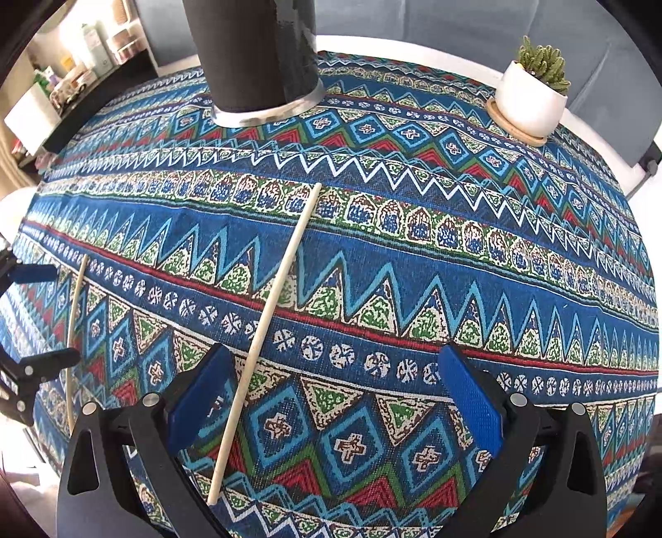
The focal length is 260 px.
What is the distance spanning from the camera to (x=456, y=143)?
0.558 ft

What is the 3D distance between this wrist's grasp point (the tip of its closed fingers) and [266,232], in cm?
7.2

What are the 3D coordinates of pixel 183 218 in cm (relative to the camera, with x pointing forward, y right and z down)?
(14.8, -9.8, -3.8)

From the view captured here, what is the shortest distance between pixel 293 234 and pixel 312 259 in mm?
17

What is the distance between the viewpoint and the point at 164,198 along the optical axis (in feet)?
0.514

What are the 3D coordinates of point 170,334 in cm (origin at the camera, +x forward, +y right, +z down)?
(11.8, -8.8, 3.3)

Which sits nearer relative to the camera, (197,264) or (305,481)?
(305,481)

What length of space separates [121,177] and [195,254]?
15.6 centimetres

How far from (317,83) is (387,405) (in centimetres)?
26.2

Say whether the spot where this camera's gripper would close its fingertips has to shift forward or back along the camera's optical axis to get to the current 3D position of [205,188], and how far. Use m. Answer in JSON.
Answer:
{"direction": "forward", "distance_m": 0.028}

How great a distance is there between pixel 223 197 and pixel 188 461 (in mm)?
160

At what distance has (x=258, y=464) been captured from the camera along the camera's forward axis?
93mm

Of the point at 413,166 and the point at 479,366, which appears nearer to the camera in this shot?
the point at 479,366

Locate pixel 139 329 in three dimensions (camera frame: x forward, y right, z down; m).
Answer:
(0.119, -0.114, 0.032)

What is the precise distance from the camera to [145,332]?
0.390 ft

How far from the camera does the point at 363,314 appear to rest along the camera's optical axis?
12.1cm

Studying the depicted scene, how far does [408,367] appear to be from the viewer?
4.36 inches

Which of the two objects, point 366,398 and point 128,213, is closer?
point 366,398

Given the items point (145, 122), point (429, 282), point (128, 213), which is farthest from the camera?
point (145, 122)

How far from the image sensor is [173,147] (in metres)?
0.180

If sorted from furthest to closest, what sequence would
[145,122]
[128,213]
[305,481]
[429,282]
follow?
[145,122] > [128,213] > [429,282] > [305,481]

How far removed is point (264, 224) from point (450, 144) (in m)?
0.157

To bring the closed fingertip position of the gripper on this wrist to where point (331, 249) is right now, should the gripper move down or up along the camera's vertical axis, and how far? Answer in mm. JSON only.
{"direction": "up", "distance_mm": 50}

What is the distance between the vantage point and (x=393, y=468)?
0.091 metres

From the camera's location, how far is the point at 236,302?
0.125 meters

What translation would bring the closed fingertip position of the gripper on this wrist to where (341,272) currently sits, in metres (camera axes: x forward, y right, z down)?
(0.000, 0.004, -0.038)

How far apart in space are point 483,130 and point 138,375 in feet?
1.092
